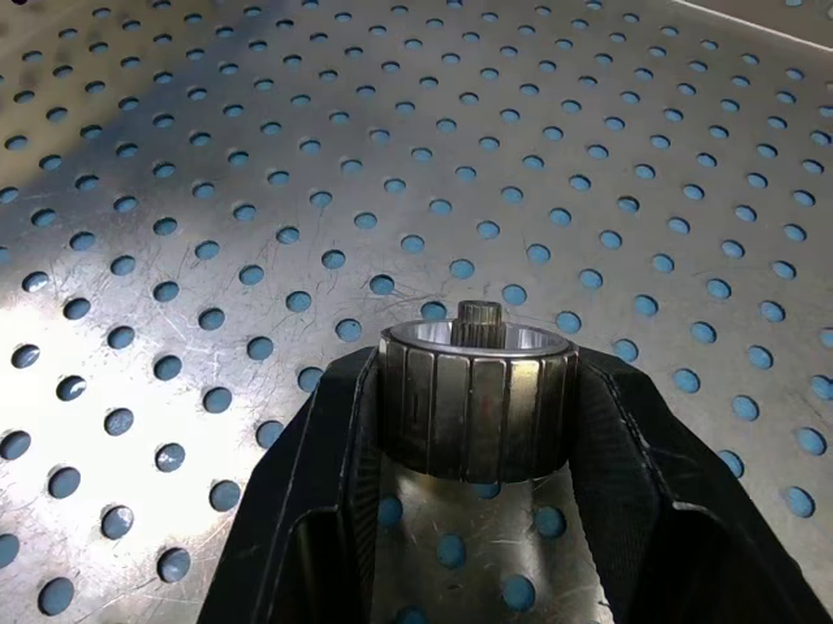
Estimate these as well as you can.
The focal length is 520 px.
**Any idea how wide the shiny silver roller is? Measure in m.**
0.033 m

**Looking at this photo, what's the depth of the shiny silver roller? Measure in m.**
0.082 m

